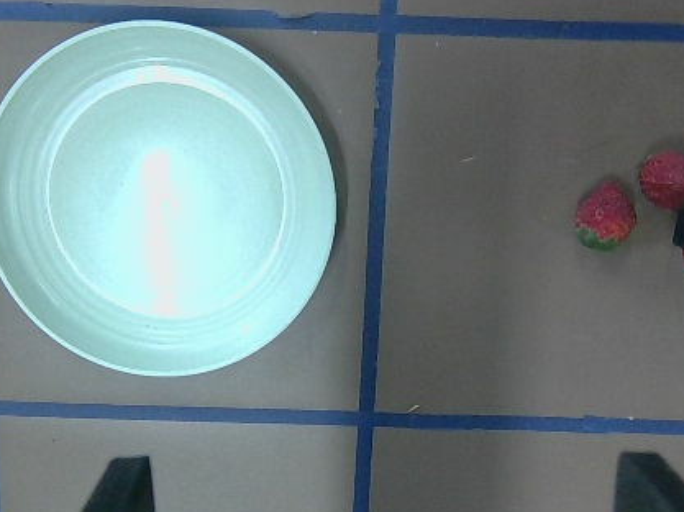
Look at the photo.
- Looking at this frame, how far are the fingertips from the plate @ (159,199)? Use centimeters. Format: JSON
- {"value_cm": 31.4}
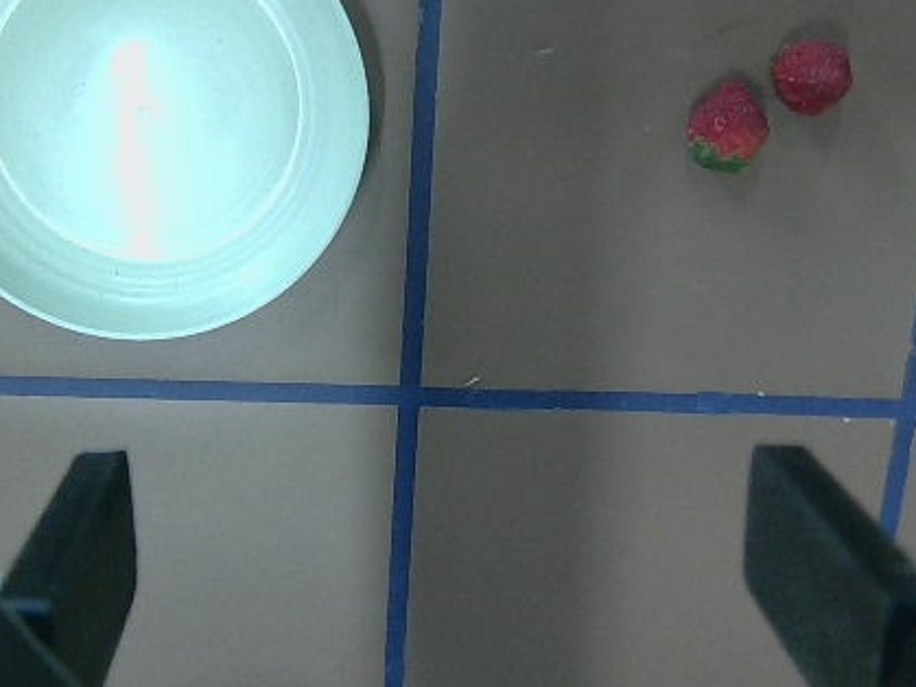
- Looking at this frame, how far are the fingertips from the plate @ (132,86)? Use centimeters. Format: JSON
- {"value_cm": 31.7}
